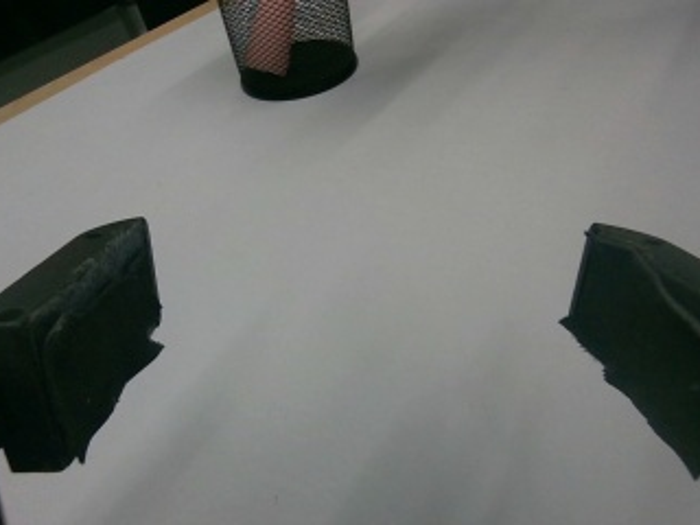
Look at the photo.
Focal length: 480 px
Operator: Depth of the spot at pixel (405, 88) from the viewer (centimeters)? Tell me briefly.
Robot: Looks like 30.0 cm.
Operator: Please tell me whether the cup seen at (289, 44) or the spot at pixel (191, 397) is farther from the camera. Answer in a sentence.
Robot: It's the cup seen at (289, 44).
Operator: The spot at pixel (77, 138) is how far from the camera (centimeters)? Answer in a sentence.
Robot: I'd estimate 31.7 cm.
